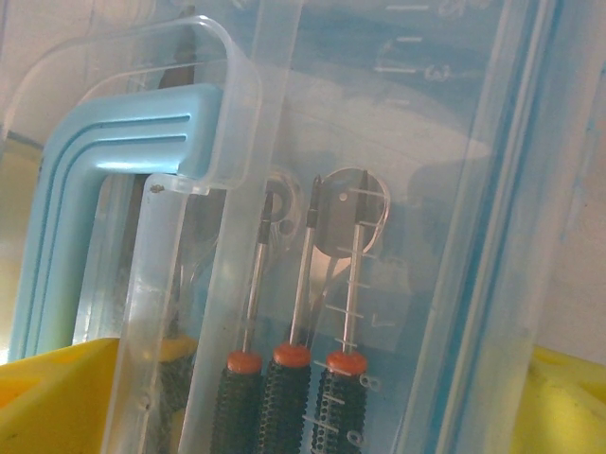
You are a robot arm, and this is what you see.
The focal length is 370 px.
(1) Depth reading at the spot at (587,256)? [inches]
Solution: The camera is 5.9 inches from the spot at (587,256).
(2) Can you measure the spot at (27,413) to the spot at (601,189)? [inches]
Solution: Just about 7.6 inches.
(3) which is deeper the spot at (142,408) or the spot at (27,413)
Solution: The spot at (142,408) is more distant.
